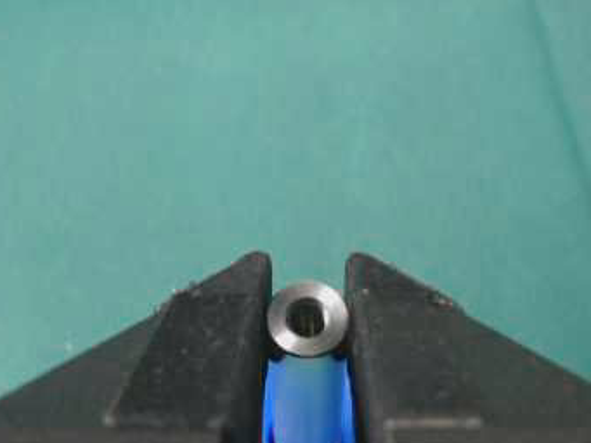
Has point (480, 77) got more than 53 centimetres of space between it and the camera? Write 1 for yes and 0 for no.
0
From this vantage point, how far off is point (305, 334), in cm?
about 14.3 centimetres
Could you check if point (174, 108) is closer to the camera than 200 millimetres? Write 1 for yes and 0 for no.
0
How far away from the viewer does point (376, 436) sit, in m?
about 0.107 metres
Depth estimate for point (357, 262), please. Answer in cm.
about 14.8 centimetres
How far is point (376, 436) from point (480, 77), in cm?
about 20.5 centimetres
